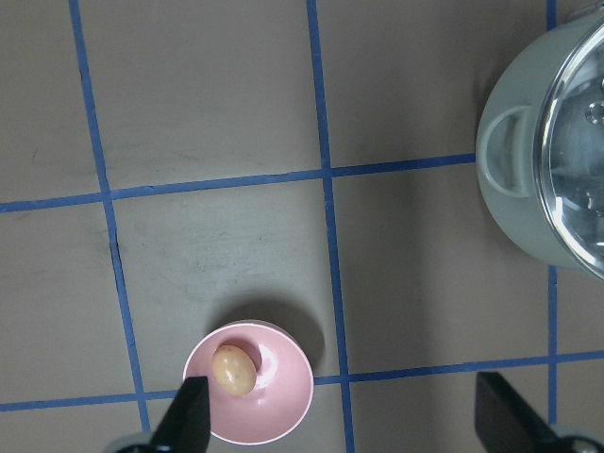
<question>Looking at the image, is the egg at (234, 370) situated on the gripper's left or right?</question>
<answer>left</answer>
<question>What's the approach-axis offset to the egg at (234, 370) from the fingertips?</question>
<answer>29.3 cm</answer>
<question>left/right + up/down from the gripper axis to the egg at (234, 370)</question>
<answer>8.7 cm to the left / 12.6 cm down</answer>
